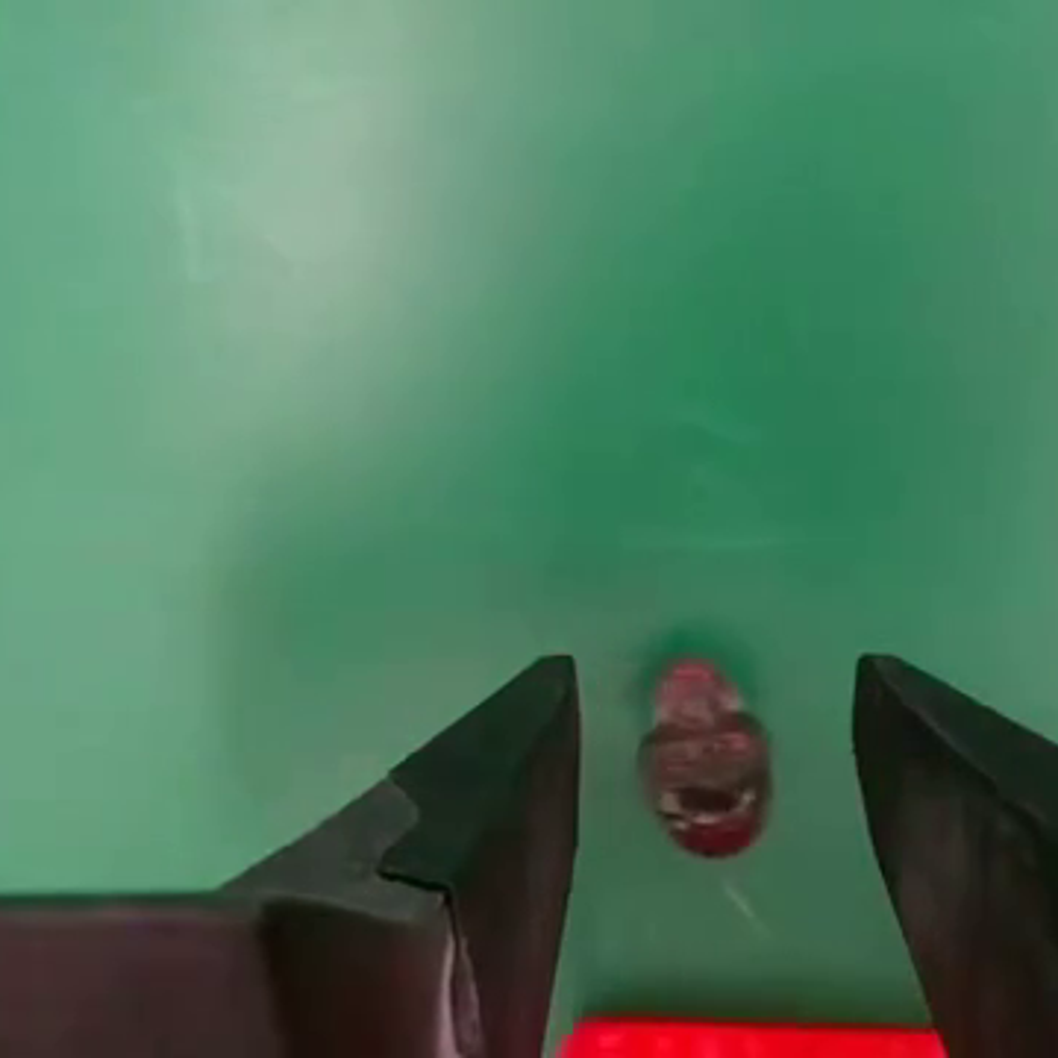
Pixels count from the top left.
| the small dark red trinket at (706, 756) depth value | 11.4 centimetres. |
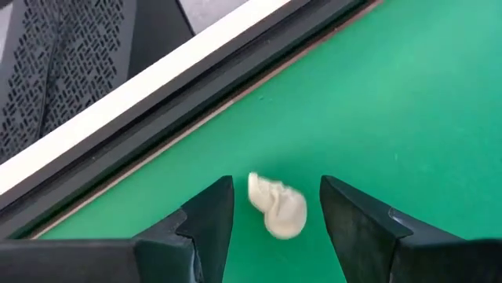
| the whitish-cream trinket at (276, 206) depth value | 11.8 centimetres. |
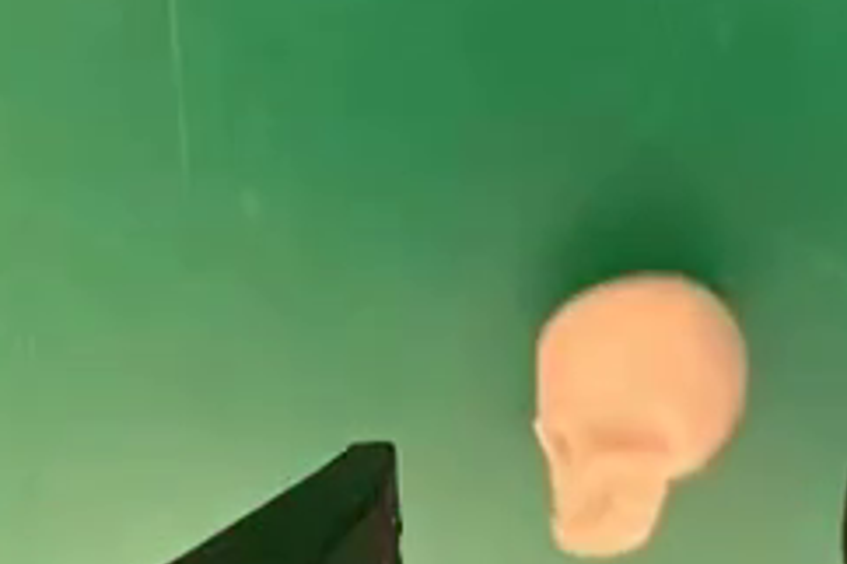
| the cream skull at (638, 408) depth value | 11.6 centimetres. |
